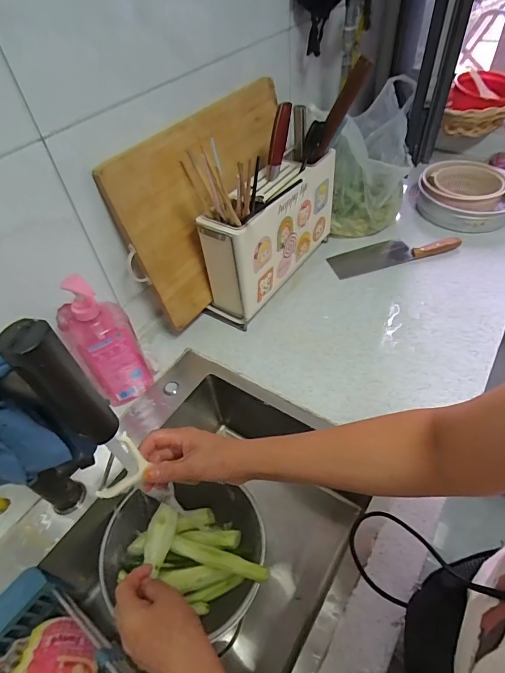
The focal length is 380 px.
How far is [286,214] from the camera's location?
0.726 metres

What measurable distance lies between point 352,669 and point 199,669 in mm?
219

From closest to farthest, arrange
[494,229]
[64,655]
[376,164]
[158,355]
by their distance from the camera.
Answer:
[64,655]
[158,355]
[376,164]
[494,229]

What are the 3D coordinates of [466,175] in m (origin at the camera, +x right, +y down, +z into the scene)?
(0.589, -0.444, 1.050)

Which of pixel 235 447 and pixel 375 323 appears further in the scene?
pixel 375 323

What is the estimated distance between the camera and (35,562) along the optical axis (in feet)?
1.759

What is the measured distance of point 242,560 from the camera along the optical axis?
579 millimetres

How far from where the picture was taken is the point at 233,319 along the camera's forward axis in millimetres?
793

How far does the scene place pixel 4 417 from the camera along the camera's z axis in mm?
324

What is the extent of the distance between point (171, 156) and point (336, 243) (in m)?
0.483

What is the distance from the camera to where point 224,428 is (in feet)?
2.828

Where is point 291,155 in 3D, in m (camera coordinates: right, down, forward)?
(0.084, -0.385, 0.815)

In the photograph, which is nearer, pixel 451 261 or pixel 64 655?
pixel 64 655

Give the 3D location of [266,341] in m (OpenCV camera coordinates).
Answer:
(0.029, 0.010, 0.774)

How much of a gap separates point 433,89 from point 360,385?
0.634 m

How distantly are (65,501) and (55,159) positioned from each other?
475mm

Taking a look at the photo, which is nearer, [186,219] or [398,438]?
[398,438]

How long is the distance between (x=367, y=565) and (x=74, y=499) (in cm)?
42.6

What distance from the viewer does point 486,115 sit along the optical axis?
101.5 cm

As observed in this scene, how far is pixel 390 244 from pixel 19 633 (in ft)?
3.306

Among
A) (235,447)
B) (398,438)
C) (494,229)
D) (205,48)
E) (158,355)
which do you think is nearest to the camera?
(398,438)

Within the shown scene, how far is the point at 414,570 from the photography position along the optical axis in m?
0.494

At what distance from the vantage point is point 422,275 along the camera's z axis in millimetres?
866
